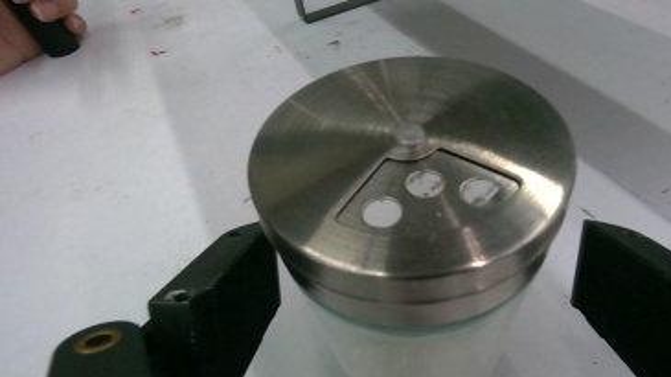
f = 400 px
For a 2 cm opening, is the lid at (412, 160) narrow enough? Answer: No.
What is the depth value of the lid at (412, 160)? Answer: 5.7 cm.
